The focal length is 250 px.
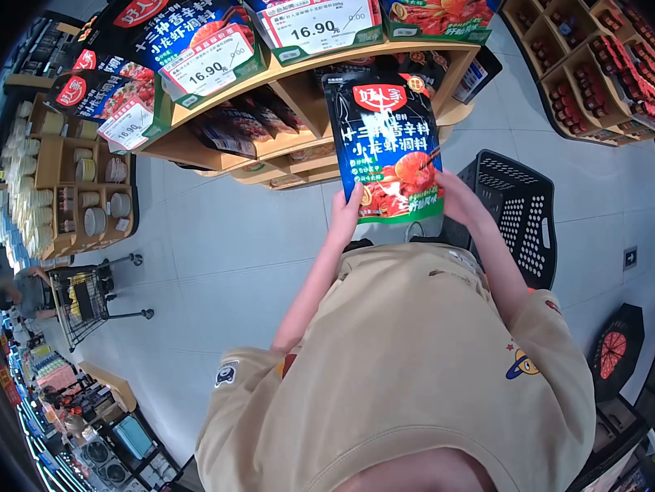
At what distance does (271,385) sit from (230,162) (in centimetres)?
72.3

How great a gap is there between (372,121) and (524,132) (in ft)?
5.093

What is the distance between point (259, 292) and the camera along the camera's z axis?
164.6 centimetres

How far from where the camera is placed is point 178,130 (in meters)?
0.468

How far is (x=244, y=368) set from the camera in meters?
0.311

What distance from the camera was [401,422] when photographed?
0.134 metres

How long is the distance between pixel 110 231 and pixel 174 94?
6.880 ft

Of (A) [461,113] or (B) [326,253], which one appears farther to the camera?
(A) [461,113]

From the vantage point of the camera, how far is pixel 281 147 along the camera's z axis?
735 mm

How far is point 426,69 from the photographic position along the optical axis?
17.46 inches

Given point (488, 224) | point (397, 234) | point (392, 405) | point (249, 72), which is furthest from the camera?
point (397, 234)

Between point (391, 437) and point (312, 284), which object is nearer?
point (391, 437)

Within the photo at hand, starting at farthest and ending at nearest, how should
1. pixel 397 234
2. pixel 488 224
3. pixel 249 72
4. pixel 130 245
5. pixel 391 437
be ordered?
pixel 130 245 > pixel 397 234 > pixel 488 224 > pixel 249 72 > pixel 391 437

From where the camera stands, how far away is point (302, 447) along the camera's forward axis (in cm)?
14.5

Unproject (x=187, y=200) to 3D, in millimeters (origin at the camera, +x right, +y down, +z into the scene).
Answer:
(-1079, -358, 1693)

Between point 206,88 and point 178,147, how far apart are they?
0.844 ft

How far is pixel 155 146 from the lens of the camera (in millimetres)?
450

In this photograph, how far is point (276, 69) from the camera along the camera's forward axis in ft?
1.055

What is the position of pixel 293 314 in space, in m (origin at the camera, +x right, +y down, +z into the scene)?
(-0.055, 0.110, 0.393)

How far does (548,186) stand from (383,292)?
0.975 meters

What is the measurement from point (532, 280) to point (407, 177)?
82.6 cm

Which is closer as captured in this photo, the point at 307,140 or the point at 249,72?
the point at 249,72

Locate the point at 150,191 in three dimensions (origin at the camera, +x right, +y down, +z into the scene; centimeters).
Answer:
(-162.7, -51.4, 184.5)
